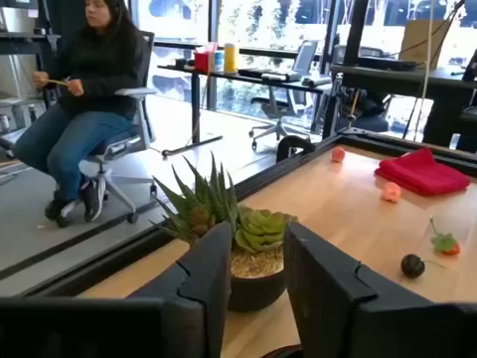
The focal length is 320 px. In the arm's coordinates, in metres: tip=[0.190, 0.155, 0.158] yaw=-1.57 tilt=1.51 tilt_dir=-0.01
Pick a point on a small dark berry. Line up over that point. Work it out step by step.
Small dark berry: at (412, 265)
Going straight down, the gripper lands: below the image
Offset right in the image ≈ 0.203 m
Offset up in the image ≈ 0.196 m
Image right, in the arm's axes = (cos(yaw), sin(yaw)) = (cos(-1.57), sin(-1.57)) = (0.001, -1.000)
Image up, in the arm's axes = (-sin(yaw), cos(yaw)) = (1.000, 0.001)
Move = offset right * image right + offset up * image up = 0.203 * (0.001, -1.000) + 0.196 * (1.000, 0.001) = (0.196, -0.203) m
Target = tip + move = (0.190, 0.155) + (0.196, -0.203) = (0.386, -0.048) m
Distance to move = sqrt(0.196^2 + (-0.203)^2) = 0.282 m
Lined up already (within 0.02 m)? 0.282 >= 0.02, so no
